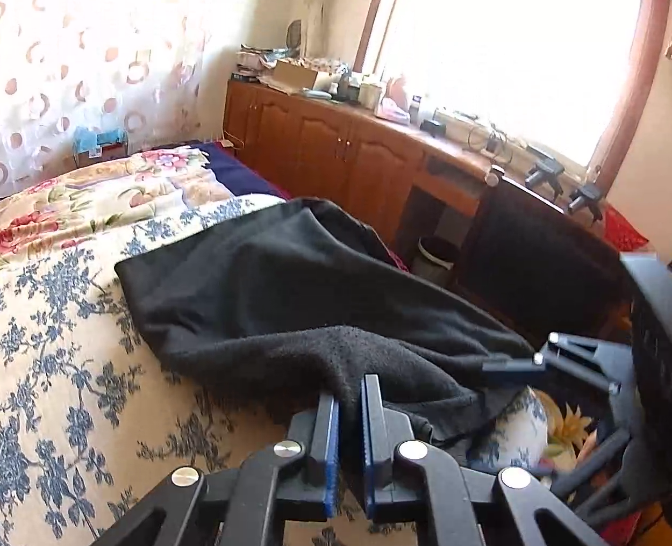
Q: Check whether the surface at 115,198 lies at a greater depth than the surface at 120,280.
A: Yes.
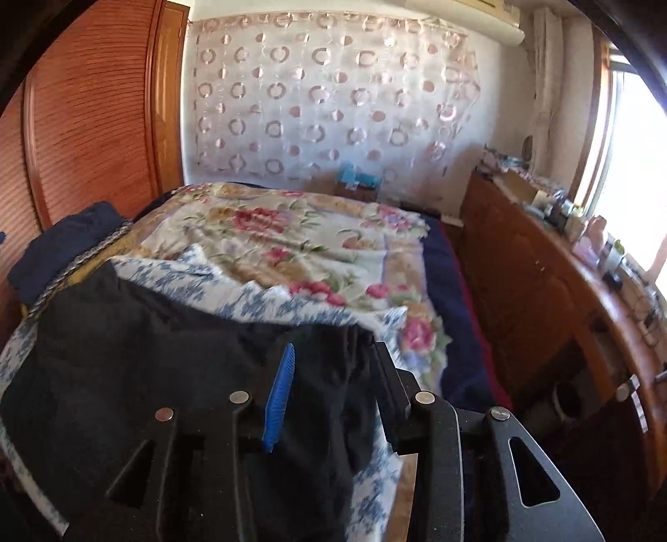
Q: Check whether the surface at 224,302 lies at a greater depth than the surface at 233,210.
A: No.
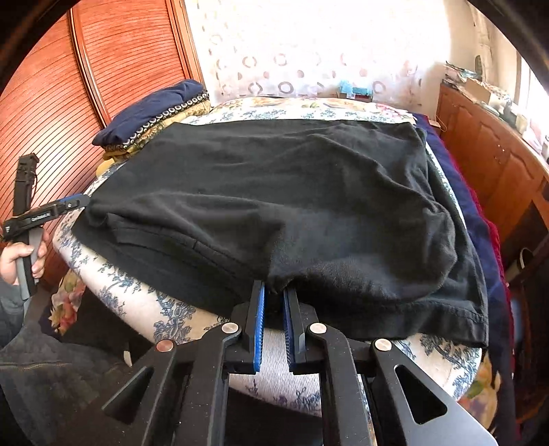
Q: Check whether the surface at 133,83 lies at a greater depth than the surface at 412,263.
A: Yes.
